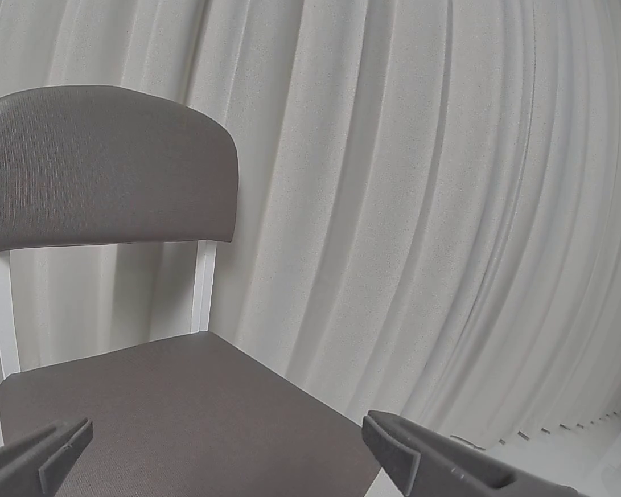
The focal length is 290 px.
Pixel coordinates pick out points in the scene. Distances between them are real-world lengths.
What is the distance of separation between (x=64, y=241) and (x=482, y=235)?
0.85 metres

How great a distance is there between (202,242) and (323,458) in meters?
0.39

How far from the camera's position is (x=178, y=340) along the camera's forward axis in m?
0.46

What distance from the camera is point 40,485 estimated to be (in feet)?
0.13

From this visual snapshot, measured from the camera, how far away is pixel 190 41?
51.2 centimetres

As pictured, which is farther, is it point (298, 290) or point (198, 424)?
point (298, 290)

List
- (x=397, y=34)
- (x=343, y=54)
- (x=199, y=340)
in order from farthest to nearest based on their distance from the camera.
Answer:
(x=397, y=34)
(x=343, y=54)
(x=199, y=340)

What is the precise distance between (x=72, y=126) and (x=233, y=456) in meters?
0.42

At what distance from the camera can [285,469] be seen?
0.28m

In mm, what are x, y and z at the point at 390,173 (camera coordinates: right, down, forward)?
(185, -167, 683)

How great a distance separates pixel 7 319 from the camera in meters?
0.23

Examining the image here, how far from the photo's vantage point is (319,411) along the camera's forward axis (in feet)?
1.29

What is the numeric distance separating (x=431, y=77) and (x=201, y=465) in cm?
80.7

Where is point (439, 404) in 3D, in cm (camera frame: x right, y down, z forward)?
(46.5, 50.5, 93.0)

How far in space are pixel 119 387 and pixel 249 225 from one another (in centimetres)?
42.0

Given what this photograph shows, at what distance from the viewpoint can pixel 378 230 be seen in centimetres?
70.2

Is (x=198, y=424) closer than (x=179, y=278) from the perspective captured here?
Yes

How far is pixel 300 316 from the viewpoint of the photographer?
2.080 ft

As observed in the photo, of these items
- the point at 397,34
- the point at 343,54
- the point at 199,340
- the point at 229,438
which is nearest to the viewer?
the point at 229,438

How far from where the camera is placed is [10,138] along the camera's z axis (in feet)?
0.64

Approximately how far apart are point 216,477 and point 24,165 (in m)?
0.39

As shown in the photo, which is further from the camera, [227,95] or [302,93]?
[302,93]

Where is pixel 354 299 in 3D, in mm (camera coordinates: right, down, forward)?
(109, 122, 731)
